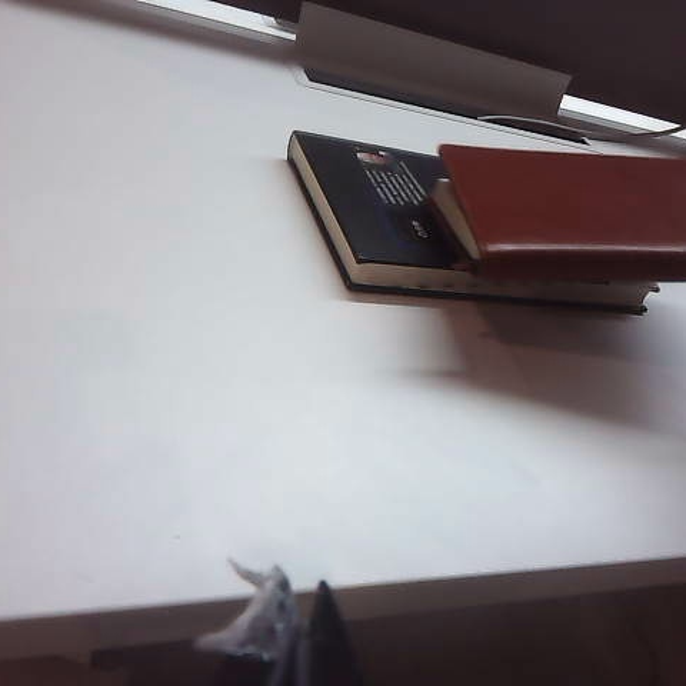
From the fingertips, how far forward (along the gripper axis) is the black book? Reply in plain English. I'd say 372mm.
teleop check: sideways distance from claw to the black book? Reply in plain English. From here, 7mm to the right.
